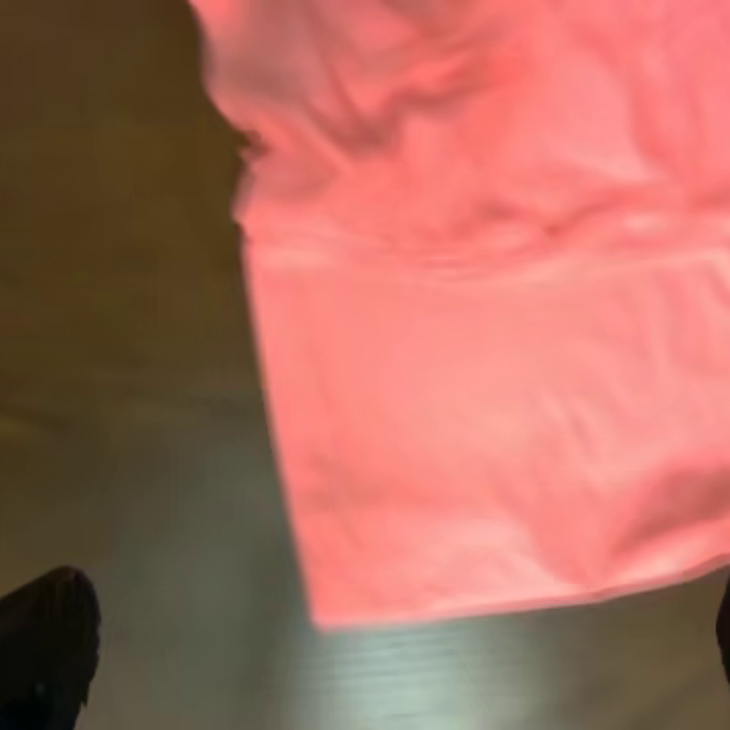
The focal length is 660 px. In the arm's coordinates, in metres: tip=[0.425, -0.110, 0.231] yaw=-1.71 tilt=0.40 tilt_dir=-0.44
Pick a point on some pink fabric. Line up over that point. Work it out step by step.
Pink fabric: pixel (641, 224)
Going straight down, the gripper lands at: (334, 398)
Offset right in the image ≈ 0.157 m
Offset up in the image ≈ 0.092 m
Image right, in the arm's axes = (cos(yaw), sin(yaw)) = (cos(-1.71), sin(-1.71)) = (-0.139, -0.990)
Image up, in the arm's axes = (-sin(yaw), cos(yaw)) = (0.990, -0.139)
Move = offset right × image right + offset up × image up = 0.157 × (-0.139, -0.990) + 0.092 × (0.990, -0.139) = (0.069, -0.168) m
New position = tip + move = (0.425, -0.110) + (0.069, -0.168) = (0.494, -0.278) m
Distance to move = √(0.069² + (-0.168)²) = 0.182 m
Lined up to begin with (within 0.02 m)? 0.182 ≥ 0.02, so no
